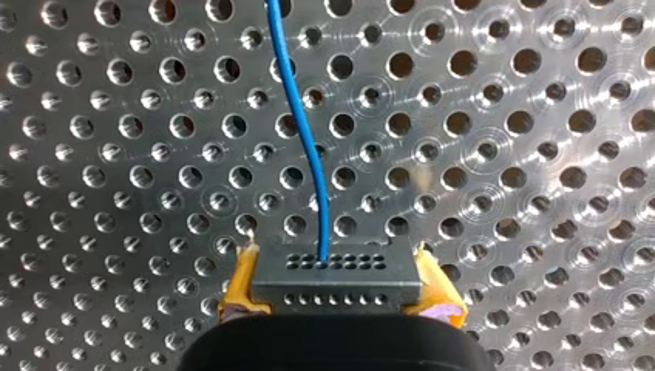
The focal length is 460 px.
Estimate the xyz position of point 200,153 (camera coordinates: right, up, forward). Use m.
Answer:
(-0.049, 0.017, 0.178)

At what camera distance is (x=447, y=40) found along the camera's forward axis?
15.2 cm

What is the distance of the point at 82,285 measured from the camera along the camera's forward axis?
0.208 m

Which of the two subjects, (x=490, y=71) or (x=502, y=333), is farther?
(x=502, y=333)

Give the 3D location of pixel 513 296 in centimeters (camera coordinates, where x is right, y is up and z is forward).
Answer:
(7.3, -3.9, 18.5)

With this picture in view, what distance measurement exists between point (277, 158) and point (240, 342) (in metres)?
0.100

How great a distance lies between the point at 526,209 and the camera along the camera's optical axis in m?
0.171

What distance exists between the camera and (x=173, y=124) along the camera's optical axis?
0.174 m

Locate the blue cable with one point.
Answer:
[297, 101]

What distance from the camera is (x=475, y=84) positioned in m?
0.156

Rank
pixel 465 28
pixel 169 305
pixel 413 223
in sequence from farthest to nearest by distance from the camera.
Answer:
pixel 169 305 > pixel 413 223 > pixel 465 28

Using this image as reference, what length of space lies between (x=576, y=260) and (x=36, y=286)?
230 mm

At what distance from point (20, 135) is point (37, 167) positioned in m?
0.014

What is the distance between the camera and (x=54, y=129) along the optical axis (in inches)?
7.12

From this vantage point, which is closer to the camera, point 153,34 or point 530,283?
point 153,34

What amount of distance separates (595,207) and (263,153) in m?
0.123

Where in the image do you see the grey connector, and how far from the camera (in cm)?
(337, 272), 12.3 cm

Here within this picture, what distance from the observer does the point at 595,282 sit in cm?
17.9

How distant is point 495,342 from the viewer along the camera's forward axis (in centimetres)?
19.5
